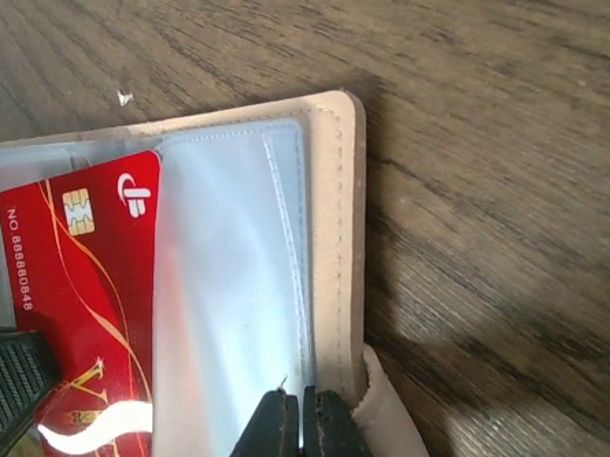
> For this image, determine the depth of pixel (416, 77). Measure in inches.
approximately 3.3 in
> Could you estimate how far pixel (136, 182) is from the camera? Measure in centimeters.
approximately 12.2 cm
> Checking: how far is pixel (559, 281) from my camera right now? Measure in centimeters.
approximately 7.2 cm
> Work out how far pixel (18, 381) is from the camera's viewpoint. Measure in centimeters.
approximately 13.2 cm
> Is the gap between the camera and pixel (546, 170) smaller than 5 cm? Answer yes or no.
no
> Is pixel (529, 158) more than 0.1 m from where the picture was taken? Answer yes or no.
no
